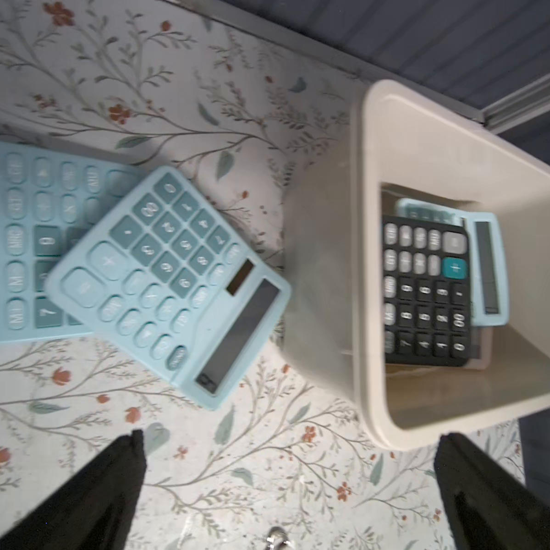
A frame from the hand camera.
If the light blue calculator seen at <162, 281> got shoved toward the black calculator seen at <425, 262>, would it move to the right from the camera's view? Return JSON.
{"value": "yes"}
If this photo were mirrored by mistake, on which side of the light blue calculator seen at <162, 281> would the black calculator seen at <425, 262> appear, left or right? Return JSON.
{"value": "left"}
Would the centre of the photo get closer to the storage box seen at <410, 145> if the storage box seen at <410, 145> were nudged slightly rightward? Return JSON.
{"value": "no"}
